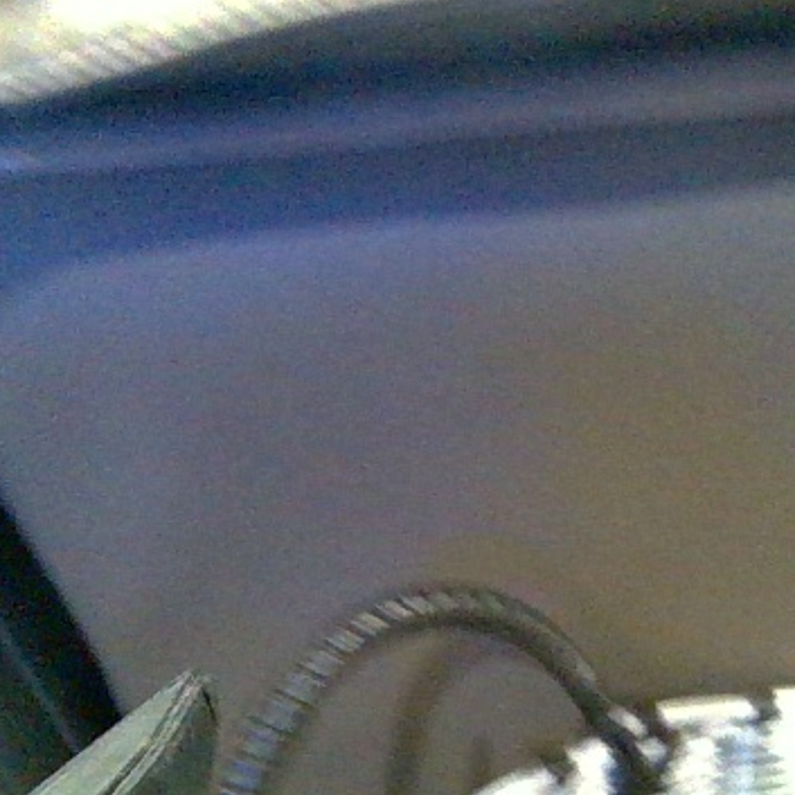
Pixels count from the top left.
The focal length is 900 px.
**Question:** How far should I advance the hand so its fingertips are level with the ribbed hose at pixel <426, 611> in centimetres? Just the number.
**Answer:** 10.7

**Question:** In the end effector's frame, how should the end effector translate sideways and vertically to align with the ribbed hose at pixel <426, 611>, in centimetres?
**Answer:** 2.5 left, 7.4 down

